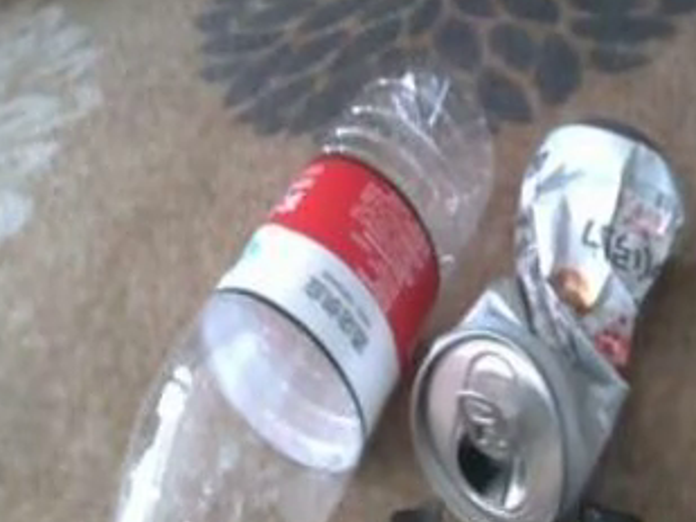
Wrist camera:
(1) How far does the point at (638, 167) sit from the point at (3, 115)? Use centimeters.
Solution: 42.8 centimeters.
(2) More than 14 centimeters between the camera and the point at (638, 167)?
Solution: Yes.
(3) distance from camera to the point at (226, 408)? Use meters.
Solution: 0.221 meters.
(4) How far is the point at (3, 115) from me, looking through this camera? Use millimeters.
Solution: 523 millimeters.
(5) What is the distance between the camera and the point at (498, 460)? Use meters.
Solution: 0.213 meters.
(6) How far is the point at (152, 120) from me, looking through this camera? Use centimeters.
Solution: 46.8 centimeters.
